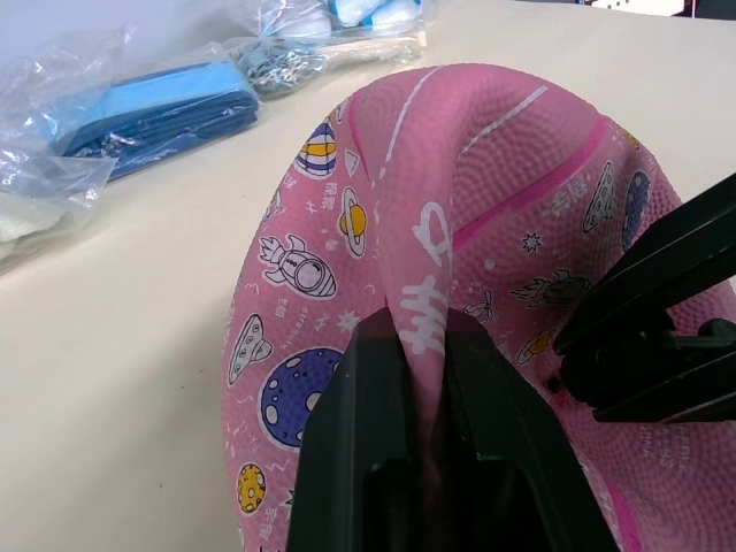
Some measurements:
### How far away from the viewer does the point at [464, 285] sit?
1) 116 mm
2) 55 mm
1

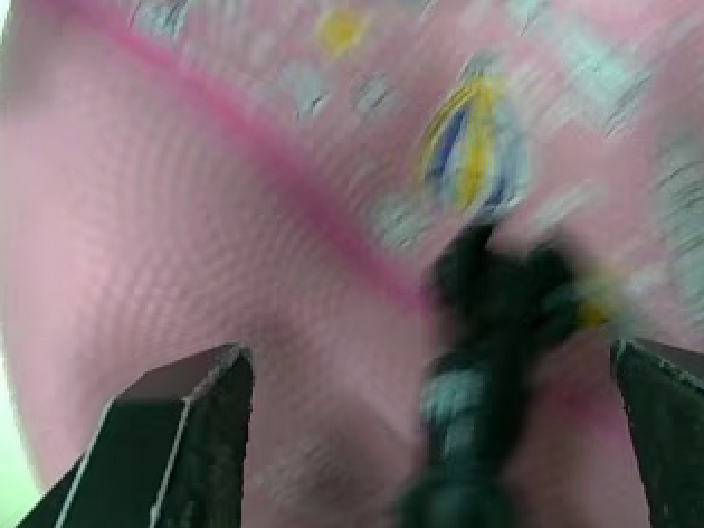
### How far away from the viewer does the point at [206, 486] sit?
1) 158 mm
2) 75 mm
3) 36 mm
2

